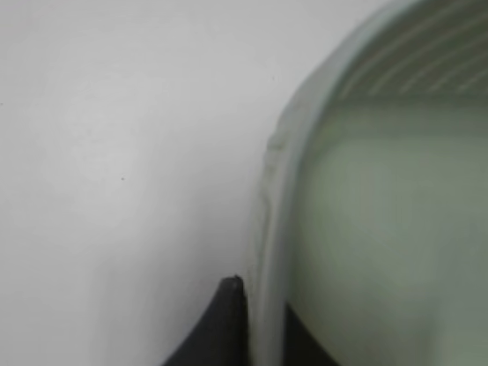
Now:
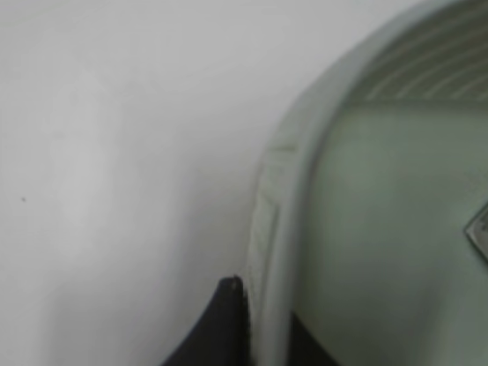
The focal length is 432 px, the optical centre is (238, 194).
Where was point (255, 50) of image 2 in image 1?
out of view
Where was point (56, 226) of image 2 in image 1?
out of view
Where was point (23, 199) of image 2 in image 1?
out of view
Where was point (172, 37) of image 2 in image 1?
out of view
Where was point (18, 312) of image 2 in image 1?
out of view
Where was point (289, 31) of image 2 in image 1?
out of view
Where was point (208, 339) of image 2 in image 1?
on the gripper
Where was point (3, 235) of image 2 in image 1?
out of view
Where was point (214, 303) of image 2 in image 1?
on the gripper
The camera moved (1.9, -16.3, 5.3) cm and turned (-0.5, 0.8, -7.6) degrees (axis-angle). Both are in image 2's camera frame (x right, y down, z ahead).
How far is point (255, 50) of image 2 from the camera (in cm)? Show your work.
In image 1: out of view, so can't triangulate
Depth by eye ≈ 17.0 cm
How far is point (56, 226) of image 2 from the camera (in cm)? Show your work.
In image 1: out of view, so can't triangulate
Depth by eye ≈ 16.2 cm
